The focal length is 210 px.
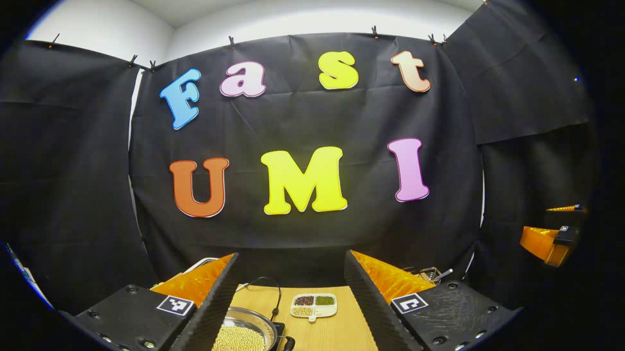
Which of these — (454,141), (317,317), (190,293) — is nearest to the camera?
(190,293)

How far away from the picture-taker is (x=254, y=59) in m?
0.815

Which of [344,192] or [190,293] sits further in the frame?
[344,192]

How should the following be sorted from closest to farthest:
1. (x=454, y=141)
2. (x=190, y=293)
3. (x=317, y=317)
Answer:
(x=190, y=293), (x=317, y=317), (x=454, y=141)

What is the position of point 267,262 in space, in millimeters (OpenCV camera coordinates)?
(-178, 414, 768)

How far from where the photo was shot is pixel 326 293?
639 mm

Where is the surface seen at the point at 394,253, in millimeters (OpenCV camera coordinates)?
(367, 392, 798)

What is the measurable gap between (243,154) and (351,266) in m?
0.751

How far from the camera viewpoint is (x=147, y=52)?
740 mm

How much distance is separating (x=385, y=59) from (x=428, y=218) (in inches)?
34.16

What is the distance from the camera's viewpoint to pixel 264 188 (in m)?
0.793

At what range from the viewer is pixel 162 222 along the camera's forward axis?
0.742m

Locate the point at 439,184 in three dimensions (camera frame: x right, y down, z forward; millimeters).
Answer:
(550, 48, 763)

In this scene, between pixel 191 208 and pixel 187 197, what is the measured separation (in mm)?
58

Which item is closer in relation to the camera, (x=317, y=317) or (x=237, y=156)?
(x=317, y=317)

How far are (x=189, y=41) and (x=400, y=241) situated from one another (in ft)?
5.788

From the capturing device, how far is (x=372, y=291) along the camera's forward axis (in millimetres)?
87

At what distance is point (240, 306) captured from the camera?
543 millimetres

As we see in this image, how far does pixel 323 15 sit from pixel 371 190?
3.827ft

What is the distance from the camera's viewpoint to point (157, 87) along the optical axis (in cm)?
77.0

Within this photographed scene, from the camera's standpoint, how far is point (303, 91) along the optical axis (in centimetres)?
81.6

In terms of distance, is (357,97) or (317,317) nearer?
(317,317)

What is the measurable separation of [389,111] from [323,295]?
87.1cm
